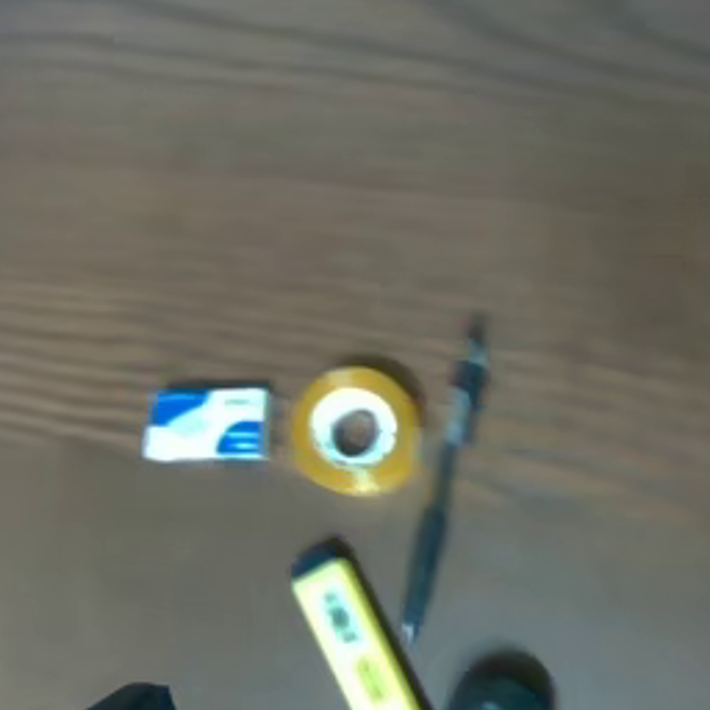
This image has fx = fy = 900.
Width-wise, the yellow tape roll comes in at 5.5 cm.
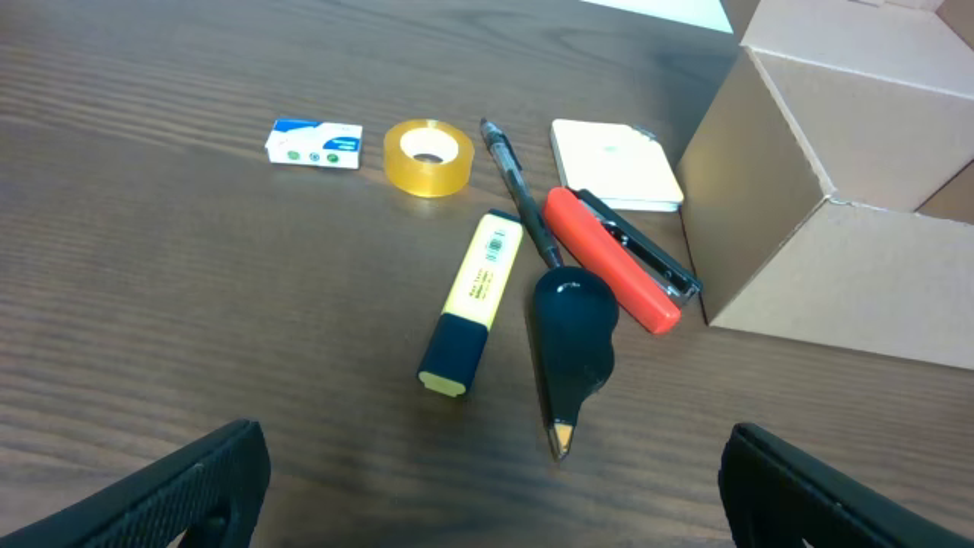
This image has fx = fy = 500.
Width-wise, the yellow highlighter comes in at 2.4 cm.
